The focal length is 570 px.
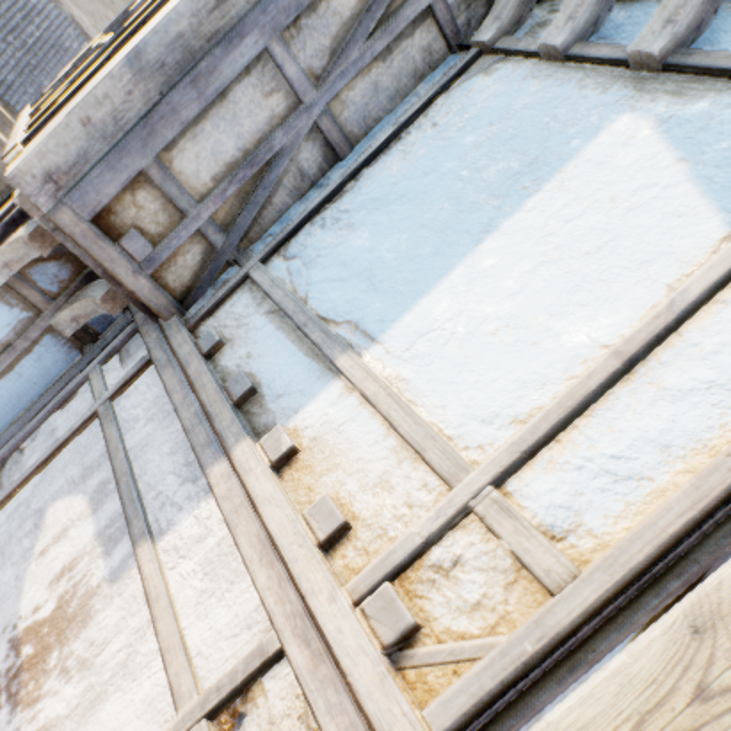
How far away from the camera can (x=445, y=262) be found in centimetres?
252

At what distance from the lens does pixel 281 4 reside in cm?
292

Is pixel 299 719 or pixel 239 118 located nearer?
pixel 299 719

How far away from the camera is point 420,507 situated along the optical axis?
1.91m

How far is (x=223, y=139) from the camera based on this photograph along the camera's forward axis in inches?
122

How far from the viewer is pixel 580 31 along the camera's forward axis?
113 inches

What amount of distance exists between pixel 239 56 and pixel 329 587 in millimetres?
2620

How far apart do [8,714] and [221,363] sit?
183cm

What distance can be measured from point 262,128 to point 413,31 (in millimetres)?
1032

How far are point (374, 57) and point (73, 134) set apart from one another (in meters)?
1.71

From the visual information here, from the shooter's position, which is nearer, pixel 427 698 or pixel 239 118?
pixel 427 698

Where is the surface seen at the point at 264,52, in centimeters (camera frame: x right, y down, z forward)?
(-55, -165, 301)

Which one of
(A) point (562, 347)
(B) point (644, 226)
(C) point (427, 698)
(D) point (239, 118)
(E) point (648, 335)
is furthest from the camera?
(D) point (239, 118)

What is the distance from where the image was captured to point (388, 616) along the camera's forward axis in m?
1.69

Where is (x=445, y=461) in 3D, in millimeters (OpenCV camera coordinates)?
(251, 321, 1925)

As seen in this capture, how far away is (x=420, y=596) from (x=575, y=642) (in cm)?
43

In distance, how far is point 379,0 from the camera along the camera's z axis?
10.4ft

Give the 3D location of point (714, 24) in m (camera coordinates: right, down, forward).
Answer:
(1.39, -1.38, 2.56)

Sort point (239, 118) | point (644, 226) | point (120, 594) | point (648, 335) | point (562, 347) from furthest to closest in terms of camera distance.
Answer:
point (239, 118)
point (120, 594)
point (644, 226)
point (562, 347)
point (648, 335)

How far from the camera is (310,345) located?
2642 mm

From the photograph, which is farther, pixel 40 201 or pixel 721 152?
pixel 40 201

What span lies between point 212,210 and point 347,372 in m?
1.46

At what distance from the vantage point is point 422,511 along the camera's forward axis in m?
1.90
